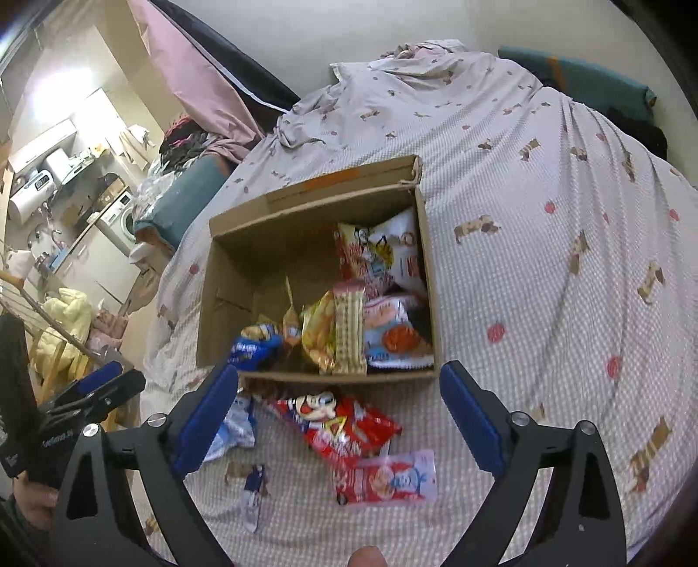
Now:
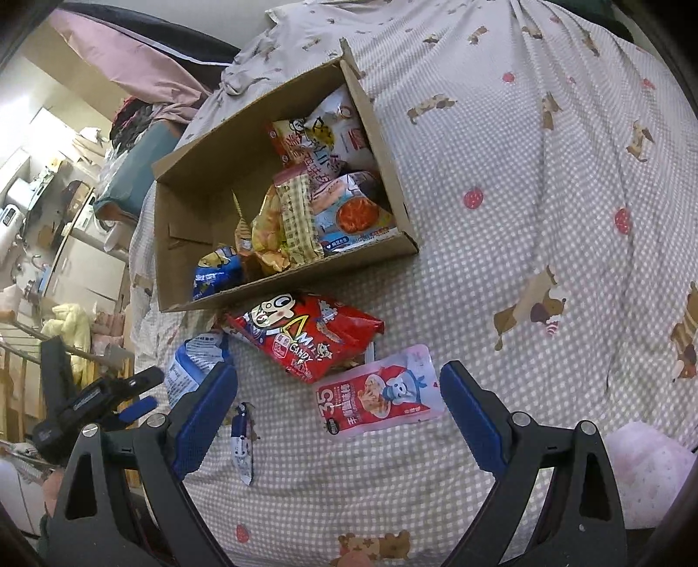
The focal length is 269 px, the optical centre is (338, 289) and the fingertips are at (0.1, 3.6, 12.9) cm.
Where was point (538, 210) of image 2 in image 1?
[546, 351]
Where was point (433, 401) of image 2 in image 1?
[429, 492]
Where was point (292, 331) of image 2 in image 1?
[333, 429]
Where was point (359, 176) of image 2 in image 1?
[408, 302]
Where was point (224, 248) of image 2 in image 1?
[267, 324]
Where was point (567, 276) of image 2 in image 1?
[555, 410]
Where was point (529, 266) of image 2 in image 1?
[527, 400]
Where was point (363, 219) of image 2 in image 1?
[405, 344]
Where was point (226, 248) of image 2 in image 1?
[269, 325]
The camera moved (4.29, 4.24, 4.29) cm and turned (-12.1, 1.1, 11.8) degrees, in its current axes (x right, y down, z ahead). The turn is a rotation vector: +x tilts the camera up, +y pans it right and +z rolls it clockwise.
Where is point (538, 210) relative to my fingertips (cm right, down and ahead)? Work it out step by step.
Same point in image 1: (546, 351)
Lens distortion: too large to triangulate
Estimated depth ≈ 17.6 cm
Right of the camera ≈ 17.2 cm
Down from the camera ≈ -6.8 cm
From the fingertips = (right, down, depth) - fingertips = (17.2, -6.8, 17.6) - (0.1, 3.6, 12.9) = (17.1, -10.4, 4.7) cm
Would the fingertips close on that exact spot? no
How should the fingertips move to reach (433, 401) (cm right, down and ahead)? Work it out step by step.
Same point in image 1: (429, 492)
Lens distortion: too large to triangulate
Estimated depth ≈ 18.0 cm
Right of the camera ≈ 7.1 cm
Down from the camera ≈ 8.3 cm
From the fingertips = (right, down, depth) - fingertips = (7.1, 8.3, 18.0) - (0.1, 3.6, 12.9) = (7.0, 4.7, 5.1) cm
Would the fingertips close on that exact spot? no
